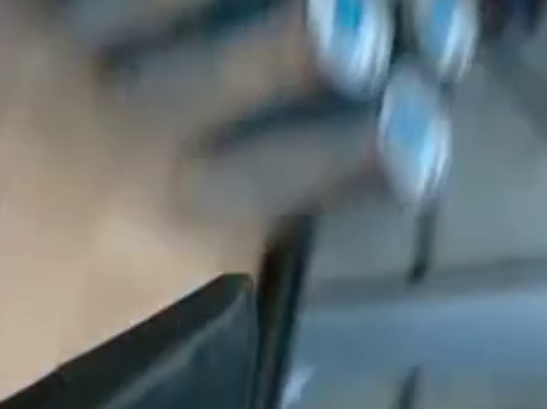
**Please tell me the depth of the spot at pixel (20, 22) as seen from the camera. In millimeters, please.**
Along the camera's viewing axis, the spot at pixel (20, 22) is 357 millimeters out.

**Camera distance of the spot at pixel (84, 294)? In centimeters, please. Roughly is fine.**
In camera coordinates, the spot at pixel (84, 294) has a depth of 37 centimeters.

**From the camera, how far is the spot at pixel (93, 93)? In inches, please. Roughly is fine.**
Seen from the camera, the spot at pixel (93, 93) lies at a depth of 15 inches.

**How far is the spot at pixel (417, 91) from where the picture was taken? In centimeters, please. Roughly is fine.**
The spot at pixel (417, 91) lies at roughly 33 centimeters from the camera.

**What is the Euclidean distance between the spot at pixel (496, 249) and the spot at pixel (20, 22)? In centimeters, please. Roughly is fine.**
The distance from the spot at pixel (496, 249) to the spot at pixel (20, 22) is 195 centimeters.

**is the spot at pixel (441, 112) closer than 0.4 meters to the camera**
yep

